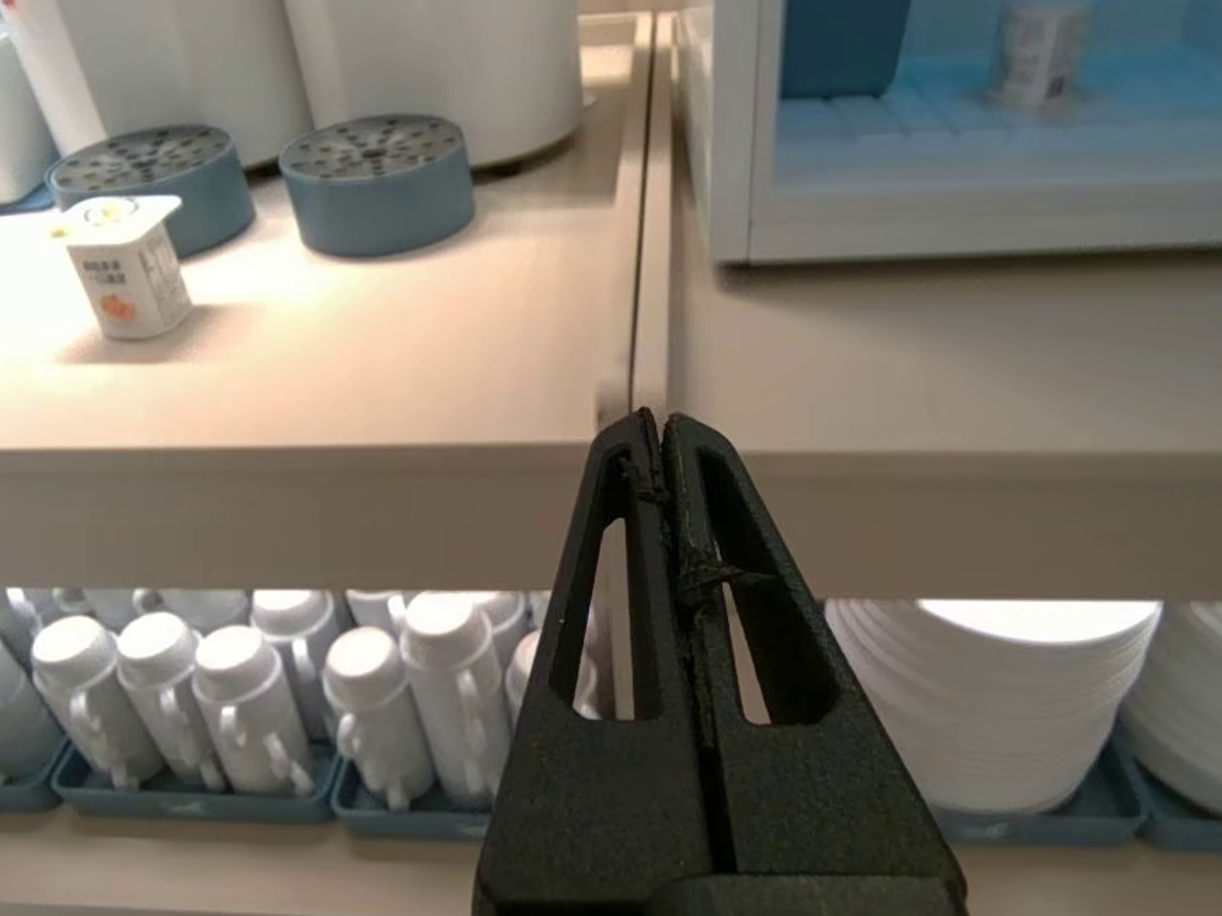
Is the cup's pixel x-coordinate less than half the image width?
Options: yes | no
yes
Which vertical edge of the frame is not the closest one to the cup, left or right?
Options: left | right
right
